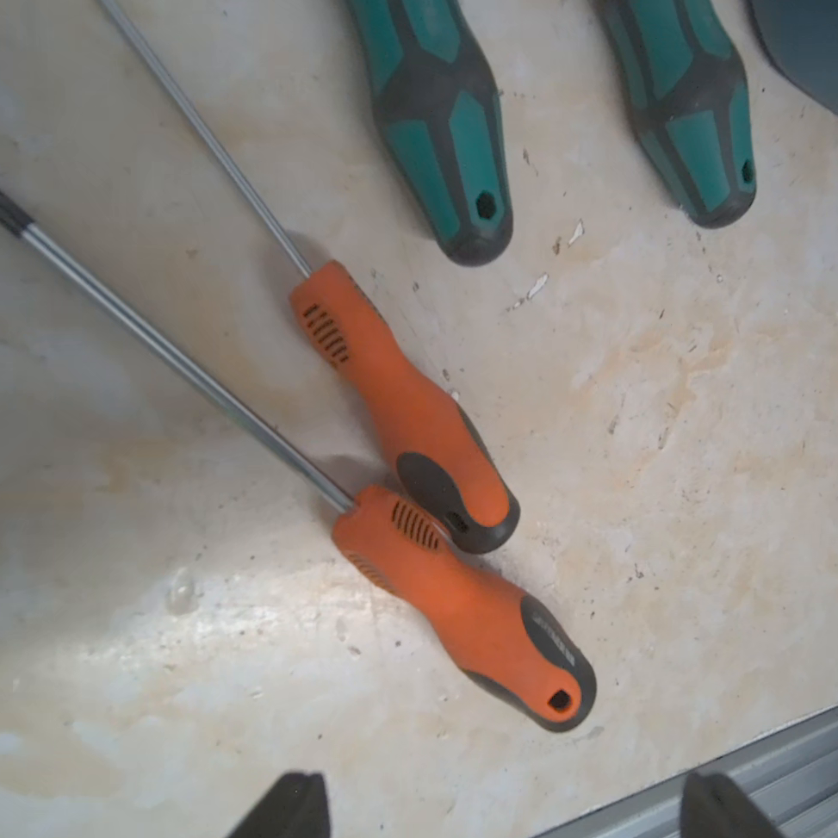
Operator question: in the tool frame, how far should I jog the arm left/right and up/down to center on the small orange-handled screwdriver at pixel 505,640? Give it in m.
0.005 meters right, 0.029 meters down.
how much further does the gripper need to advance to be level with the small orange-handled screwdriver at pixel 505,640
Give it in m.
About 0.062 meters.
